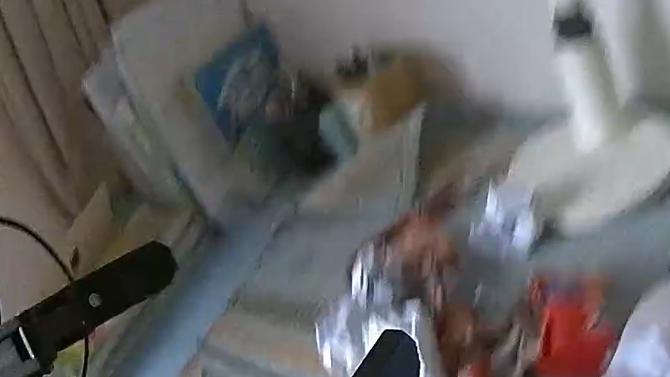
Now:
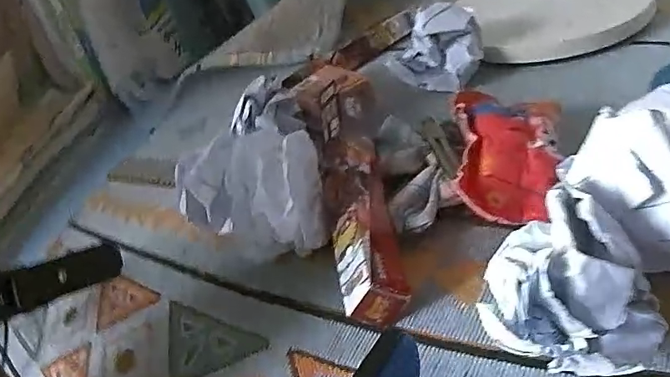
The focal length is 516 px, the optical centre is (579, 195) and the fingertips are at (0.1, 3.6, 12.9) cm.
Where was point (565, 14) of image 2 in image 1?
[605, 177]
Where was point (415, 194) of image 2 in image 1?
[507, 359]
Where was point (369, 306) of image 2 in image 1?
out of view
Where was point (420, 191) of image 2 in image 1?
[510, 356]
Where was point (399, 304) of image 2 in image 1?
out of view
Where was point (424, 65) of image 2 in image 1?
[499, 238]
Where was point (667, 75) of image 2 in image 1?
out of view
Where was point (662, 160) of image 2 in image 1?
out of view
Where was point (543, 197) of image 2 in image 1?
[597, 367]
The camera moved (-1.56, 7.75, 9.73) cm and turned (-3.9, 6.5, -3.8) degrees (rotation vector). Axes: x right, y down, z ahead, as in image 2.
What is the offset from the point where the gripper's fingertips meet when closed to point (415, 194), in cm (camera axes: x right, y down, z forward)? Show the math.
In image 1: (507, 359)
Lens distortion: too large to triangulate
Depth by eye ≈ 22.0 cm
Right of the camera ≈ -7.2 cm
Down from the camera ≈ 0.0 cm
From the fingertips = (right, down, depth) - fingertips = (-7.2, 0.0, 22.0) - (0.1, 3.6, 12.9) = (-7.3, -3.6, 9.1) cm
Between the fingers? no
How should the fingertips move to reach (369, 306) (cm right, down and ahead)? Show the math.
In image 1: out of view, so can't triangulate
Depth by eye ≈ 17.1 cm
Right of the camera ≈ -7.5 cm
Down from the camera ≈ 4.0 cm
From the fingertips = (right, down, depth) - fingertips = (-7.5, 4.0, 17.1) - (0.1, 3.6, 12.9) = (-7.6, 0.4, 4.2) cm
Between the fingers? no
